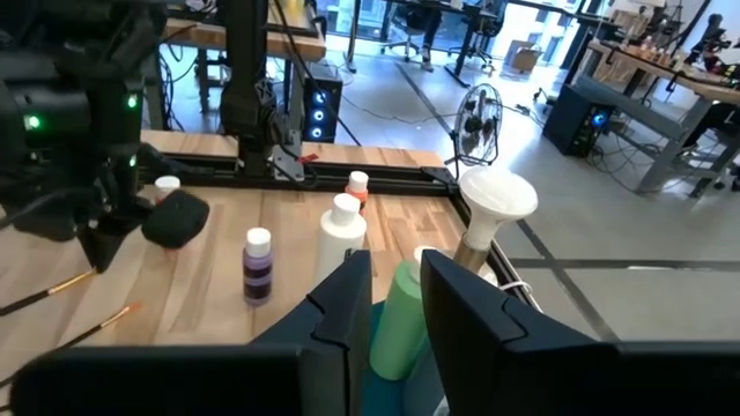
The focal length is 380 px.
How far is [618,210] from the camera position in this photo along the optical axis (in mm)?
2601

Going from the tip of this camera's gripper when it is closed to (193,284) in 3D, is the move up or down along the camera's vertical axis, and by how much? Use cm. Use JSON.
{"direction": "down", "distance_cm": 8.1}

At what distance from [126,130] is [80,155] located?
0.04 metres

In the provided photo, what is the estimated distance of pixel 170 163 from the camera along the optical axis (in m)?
0.60

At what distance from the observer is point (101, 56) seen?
27.9 centimetres

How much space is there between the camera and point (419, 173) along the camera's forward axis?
0.75 meters

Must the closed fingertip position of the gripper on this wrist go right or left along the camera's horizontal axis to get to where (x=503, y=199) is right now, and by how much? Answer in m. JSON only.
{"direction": "right", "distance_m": 0.145}

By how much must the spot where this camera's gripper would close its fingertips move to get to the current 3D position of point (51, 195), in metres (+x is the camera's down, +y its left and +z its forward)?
(-0.025, 0.254, 0.177)

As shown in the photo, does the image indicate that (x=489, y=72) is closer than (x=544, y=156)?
No

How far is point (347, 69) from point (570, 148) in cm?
230.8

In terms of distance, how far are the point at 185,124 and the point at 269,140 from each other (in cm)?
212.6

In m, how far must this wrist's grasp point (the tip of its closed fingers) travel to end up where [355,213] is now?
0.27

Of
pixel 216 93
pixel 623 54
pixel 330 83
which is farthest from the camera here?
pixel 623 54

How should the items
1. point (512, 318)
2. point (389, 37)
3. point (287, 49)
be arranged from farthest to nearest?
point (389, 37), point (287, 49), point (512, 318)

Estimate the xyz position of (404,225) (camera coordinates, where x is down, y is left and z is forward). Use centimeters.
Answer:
(3.6, -6.0, 63.2)

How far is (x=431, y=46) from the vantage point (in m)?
4.47

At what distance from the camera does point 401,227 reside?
628 mm

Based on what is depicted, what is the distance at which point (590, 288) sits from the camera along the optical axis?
6.200ft

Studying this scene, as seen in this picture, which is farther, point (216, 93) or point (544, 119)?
point (544, 119)

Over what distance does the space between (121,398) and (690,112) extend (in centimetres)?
347.6

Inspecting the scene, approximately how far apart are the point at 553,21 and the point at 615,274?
376.8 centimetres

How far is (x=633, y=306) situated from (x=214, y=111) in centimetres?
274.7

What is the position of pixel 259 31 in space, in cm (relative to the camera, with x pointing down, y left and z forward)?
(-23.9, 15.0, 51.8)

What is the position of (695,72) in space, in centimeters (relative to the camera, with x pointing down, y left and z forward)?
(-95.1, -236.2, 268.1)

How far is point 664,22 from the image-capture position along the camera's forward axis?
9.705 ft

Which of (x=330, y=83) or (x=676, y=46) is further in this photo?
(x=676, y=46)

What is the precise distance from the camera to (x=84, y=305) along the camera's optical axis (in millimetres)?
410
